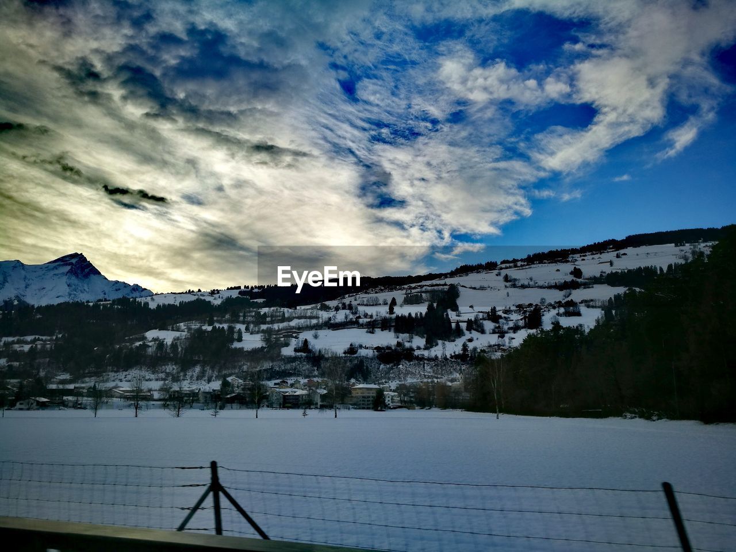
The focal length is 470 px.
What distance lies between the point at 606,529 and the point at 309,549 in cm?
796

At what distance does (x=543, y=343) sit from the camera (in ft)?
227

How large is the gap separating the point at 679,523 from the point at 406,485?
32.0ft

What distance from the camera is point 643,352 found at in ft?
142

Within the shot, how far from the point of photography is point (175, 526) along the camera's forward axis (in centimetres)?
792

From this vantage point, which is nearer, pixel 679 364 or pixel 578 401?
pixel 679 364

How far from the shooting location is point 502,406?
74.4m

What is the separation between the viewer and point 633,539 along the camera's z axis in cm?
743

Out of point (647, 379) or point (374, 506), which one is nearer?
point (374, 506)

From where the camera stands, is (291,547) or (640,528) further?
(640,528)

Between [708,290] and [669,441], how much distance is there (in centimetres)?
1387

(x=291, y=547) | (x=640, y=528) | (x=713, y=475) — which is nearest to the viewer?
(x=291, y=547)

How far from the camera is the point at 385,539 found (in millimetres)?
7738

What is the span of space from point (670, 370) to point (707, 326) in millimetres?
7978

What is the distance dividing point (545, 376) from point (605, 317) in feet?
44.6

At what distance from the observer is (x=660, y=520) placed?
8.67 m

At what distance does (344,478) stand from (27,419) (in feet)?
234

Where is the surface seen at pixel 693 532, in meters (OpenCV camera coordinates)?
(5.32, 4.18, 7.67)

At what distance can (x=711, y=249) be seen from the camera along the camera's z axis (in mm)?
35625

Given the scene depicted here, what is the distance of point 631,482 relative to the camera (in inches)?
500

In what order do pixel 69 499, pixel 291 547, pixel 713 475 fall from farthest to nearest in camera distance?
pixel 713 475
pixel 69 499
pixel 291 547

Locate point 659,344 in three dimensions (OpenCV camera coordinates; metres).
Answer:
(24.37, 5.74, 39.22)

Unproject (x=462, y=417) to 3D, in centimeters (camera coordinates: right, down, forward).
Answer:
(1351, 2029, 6750)
